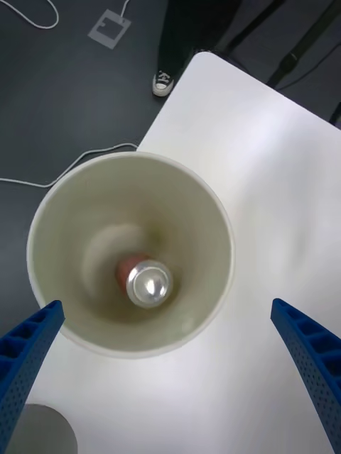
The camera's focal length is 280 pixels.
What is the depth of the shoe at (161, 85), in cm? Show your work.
Actual span ≈ 11.6 cm
Edges: (156, 96), (166, 75)
Span in pixels = √((166 - 156)² + (96 - 75)²) = 23 px
Depth = focal length · actual span / span in pixels = 280 · 11.6 / 23 = 141.2 cm
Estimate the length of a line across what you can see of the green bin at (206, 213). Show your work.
Actual span ≈ 20.5 cm
Edges: (57, 184), (204, 322)
Span in pixels = √((204 - 57)² + (322 - 184)²) = 202 px
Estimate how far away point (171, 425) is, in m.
0.458
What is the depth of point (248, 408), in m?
0.490
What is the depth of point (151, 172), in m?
0.331
